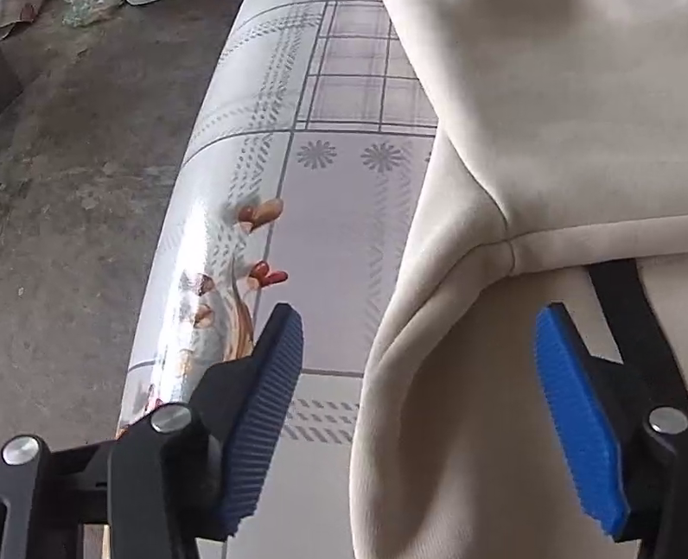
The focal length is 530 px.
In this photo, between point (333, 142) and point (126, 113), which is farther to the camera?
point (126, 113)

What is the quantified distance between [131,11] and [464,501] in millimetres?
1364

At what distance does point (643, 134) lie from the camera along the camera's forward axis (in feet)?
0.527

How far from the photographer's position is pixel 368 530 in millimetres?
121

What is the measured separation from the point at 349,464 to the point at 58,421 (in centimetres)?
69.4

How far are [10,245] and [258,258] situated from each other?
34.44 inches

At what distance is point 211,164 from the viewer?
205mm

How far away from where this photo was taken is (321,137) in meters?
0.196

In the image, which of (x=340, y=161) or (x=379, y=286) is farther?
(x=340, y=161)

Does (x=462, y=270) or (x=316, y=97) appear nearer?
(x=462, y=270)

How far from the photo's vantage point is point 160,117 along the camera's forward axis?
3.046 ft

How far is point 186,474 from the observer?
78 millimetres

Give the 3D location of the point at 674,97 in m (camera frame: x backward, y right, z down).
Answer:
(-0.170, 0.129, -0.068)

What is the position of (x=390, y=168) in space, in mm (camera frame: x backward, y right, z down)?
(-184, 16, -39)

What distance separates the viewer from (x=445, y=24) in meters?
0.187

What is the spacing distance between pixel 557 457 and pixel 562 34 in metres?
0.166

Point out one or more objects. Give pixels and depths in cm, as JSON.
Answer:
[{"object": "cream zip jacket", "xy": [654, 58], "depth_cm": 18.2}, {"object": "bed", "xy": [274, 161], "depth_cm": 19.4}]

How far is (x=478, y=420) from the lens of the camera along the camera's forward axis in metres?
0.135
